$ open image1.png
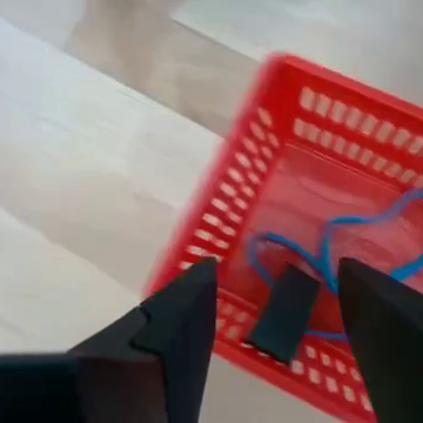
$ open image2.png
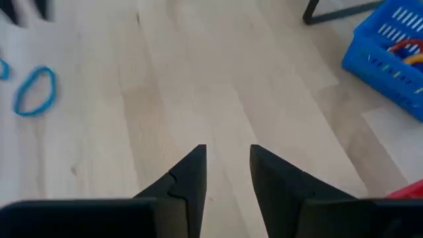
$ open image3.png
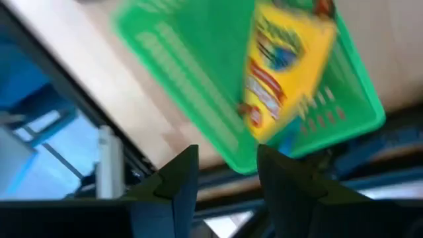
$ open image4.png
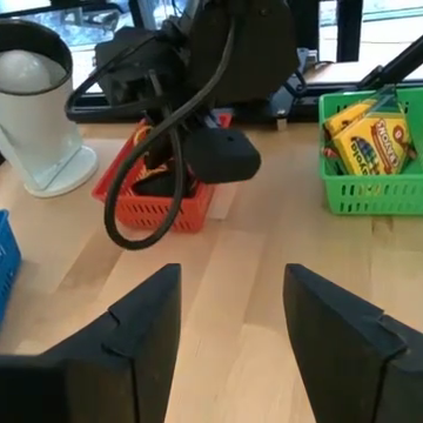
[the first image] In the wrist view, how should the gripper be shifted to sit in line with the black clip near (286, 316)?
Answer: Right: 0.5 cm, down: 3.9 cm.
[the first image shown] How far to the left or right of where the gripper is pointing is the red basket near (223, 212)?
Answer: Left: 2.0 cm.
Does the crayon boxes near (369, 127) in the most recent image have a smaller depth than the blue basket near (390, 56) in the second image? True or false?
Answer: False.
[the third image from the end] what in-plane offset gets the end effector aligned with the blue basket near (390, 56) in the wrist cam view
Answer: Right: 19.0 cm, up: 3.7 cm.
